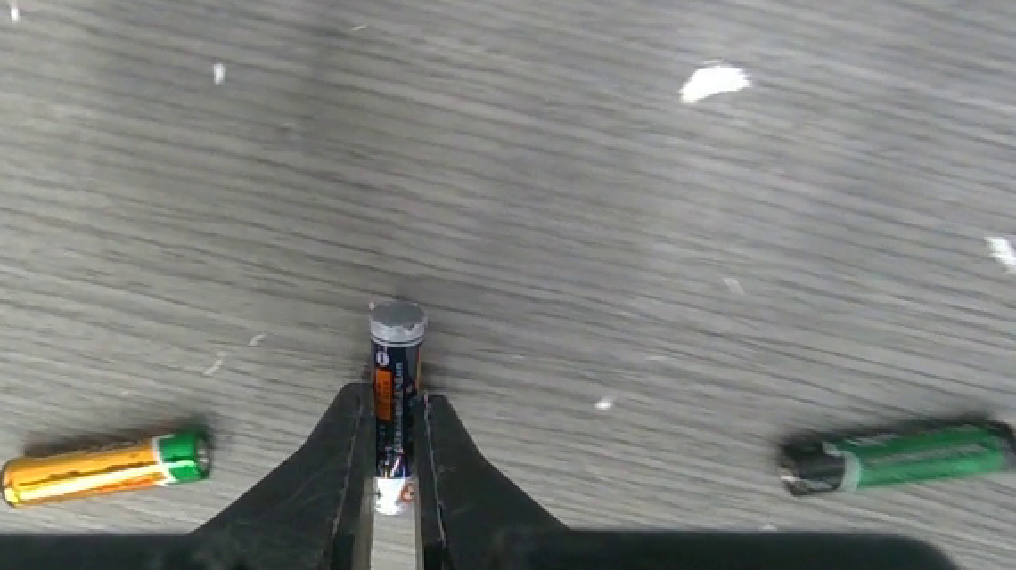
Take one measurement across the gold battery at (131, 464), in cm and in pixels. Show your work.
Real span ≈ 4.3 cm
Edges: (0, 484), (209, 453)
Span in the image = √((209 − 0)² + (484 − 453)²) = 211 px
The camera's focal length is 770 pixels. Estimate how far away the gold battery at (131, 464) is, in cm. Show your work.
Distance from the camera = focal length × real span / span in the image = 770 × 4.3 / 211 = 15.7 cm
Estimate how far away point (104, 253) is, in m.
0.144
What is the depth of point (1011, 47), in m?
0.124
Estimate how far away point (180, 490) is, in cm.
16.6
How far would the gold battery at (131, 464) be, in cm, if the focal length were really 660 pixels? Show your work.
Distance from the camera = focal length × real span / span in the image = 660 × 4.3 / 211 = 13.5 cm
